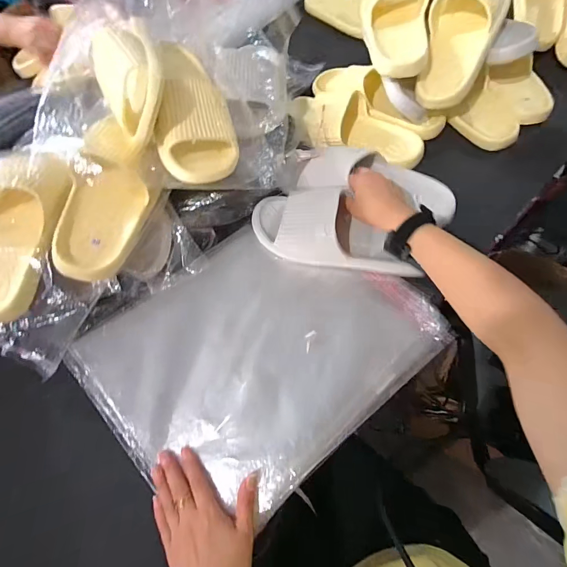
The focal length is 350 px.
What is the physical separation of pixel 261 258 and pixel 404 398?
0.659 m

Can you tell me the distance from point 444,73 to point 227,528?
27.62 inches

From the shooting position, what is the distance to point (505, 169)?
1.961 ft

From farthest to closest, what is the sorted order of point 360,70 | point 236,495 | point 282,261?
point 360,70, point 282,261, point 236,495

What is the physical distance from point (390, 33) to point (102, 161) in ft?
1.579

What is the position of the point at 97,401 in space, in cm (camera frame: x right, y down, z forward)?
(-23.0, 14.5, 43.3)

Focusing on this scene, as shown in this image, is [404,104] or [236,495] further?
[404,104]

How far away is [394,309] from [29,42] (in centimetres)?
92.0

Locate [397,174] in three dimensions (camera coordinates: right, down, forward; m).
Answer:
(0.184, -0.177, 0.572)

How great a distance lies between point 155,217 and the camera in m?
0.473

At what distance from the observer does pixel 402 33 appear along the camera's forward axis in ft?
1.823

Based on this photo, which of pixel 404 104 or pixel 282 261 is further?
pixel 404 104

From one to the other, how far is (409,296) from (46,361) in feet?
1.548

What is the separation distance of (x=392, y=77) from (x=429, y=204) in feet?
0.714

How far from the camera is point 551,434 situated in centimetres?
27.2

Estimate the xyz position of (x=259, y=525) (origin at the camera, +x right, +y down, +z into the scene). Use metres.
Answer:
(-0.026, 0.269, 0.390)

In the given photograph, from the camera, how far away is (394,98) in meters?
0.586

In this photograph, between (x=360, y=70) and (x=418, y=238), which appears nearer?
(x=418, y=238)

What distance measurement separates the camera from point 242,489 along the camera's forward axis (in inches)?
15.48

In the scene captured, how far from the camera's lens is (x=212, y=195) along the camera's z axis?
53.2 centimetres

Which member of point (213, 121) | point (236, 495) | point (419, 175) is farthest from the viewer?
point (419, 175)

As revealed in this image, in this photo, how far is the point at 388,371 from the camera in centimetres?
43.7

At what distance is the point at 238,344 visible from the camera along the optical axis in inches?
18.69
